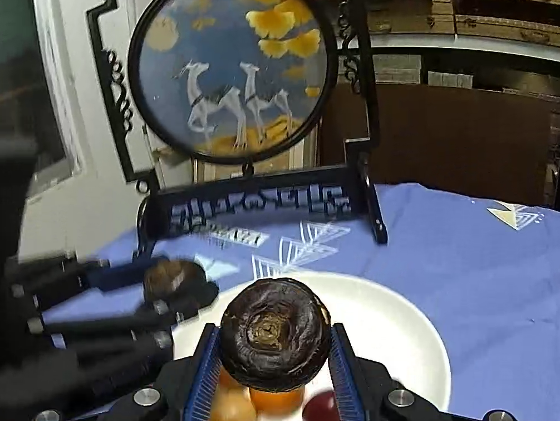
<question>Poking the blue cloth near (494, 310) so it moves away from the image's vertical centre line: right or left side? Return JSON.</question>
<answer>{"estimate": "left"}</answer>
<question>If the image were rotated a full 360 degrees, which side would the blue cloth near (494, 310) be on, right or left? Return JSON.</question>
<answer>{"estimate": "right"}</answer>
